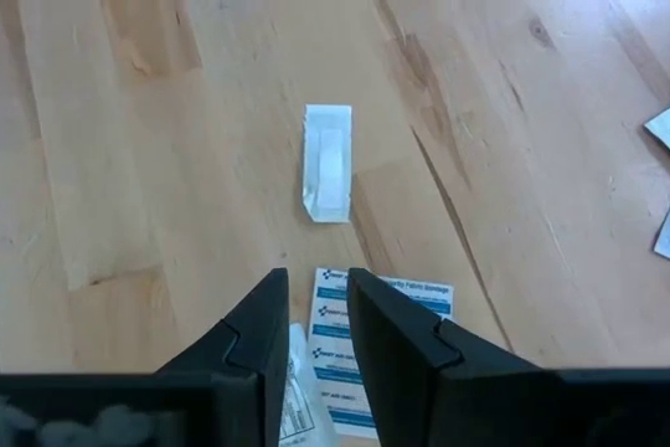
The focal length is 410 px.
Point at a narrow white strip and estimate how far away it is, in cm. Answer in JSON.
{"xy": [326, 162], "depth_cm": 18.8}
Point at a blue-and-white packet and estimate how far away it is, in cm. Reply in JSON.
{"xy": [335, 353], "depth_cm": 16.9}
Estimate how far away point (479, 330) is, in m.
0.170
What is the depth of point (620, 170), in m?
0.186
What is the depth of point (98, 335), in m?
0.173
